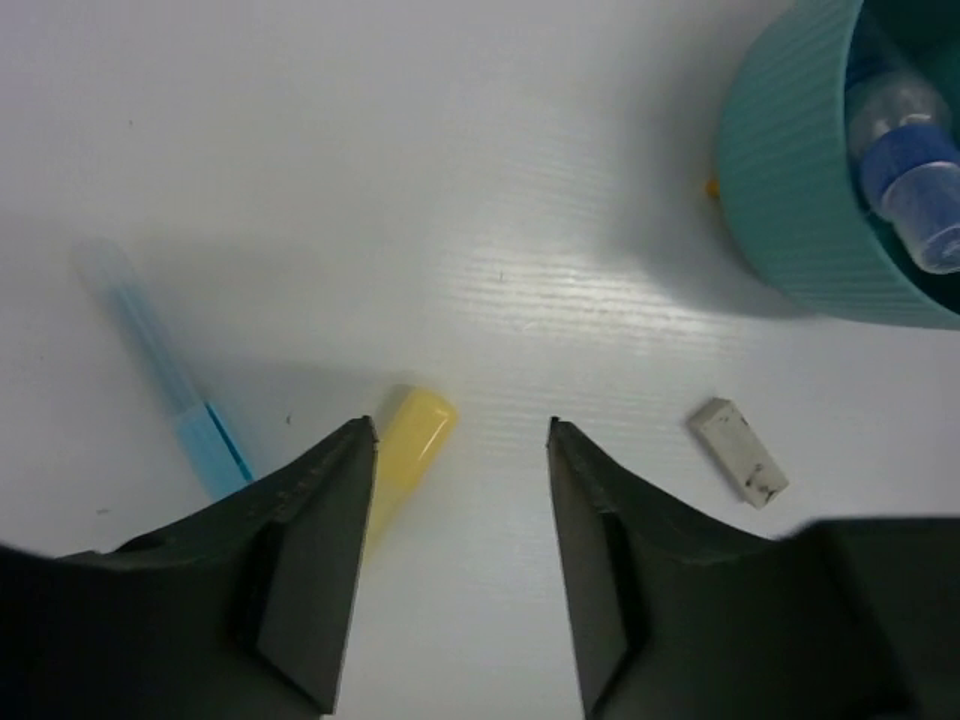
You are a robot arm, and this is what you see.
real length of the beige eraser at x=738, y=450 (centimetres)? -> about 5.8 cm
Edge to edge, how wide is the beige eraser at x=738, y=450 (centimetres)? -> about 2.2 cm
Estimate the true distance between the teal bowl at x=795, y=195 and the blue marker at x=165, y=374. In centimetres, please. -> about 25.0 cm
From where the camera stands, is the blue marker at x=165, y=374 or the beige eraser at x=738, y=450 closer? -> the blue marker
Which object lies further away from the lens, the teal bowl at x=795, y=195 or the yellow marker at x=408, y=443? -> the yellow marker
